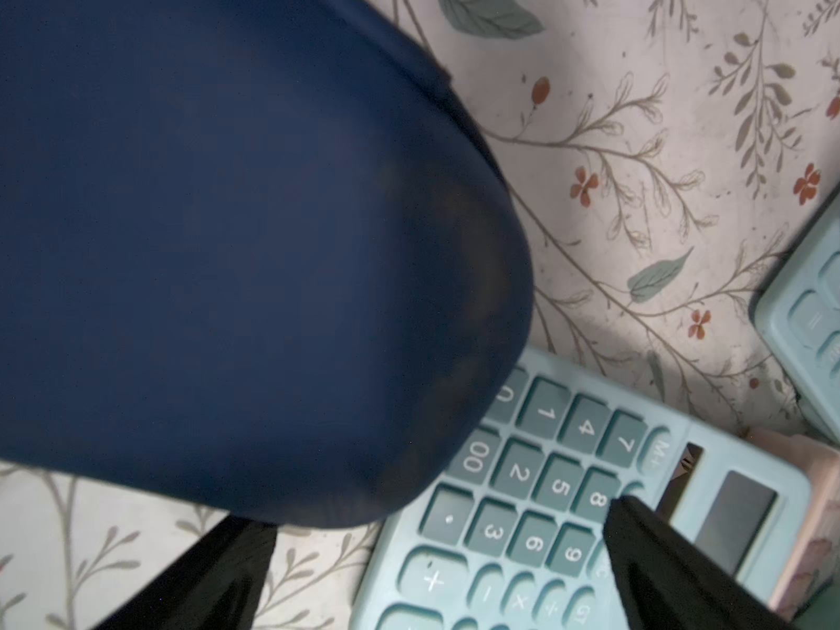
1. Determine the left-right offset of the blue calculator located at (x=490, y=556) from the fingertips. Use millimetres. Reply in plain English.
Measured left/right from the fingertips, the blue calculator located at (x=490, y=556) sits 19 millimetres to the right.
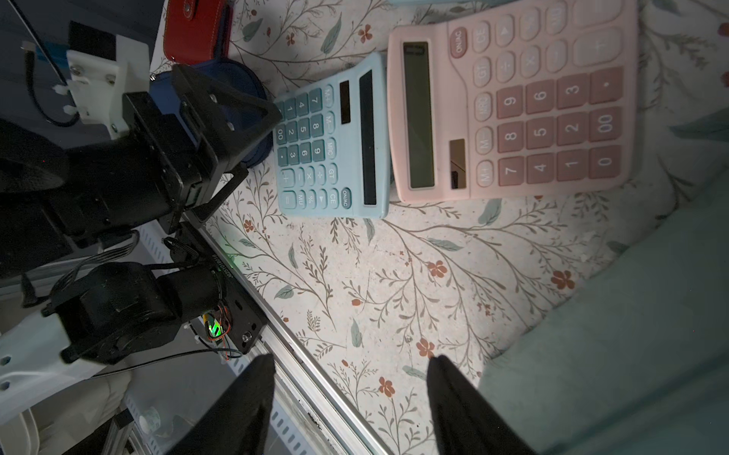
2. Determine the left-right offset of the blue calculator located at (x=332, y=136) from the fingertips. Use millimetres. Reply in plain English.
Measured left/right from the fingertips, the blue calculator located at (x=332, y=136) sits 21 millimetres to the left.
